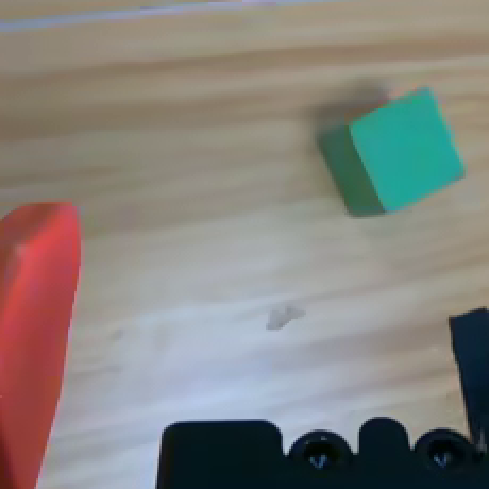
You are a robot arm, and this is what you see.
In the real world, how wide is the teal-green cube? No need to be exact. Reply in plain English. 5 cm or so.
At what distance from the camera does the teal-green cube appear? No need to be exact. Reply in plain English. Roughly 34 cm.
